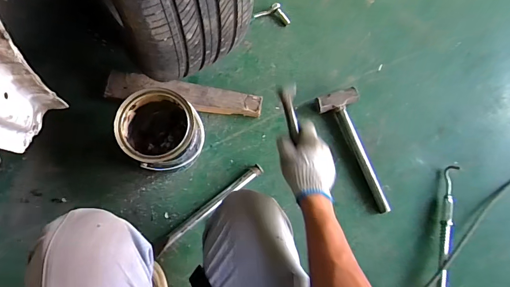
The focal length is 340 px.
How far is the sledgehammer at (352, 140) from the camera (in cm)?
84.2
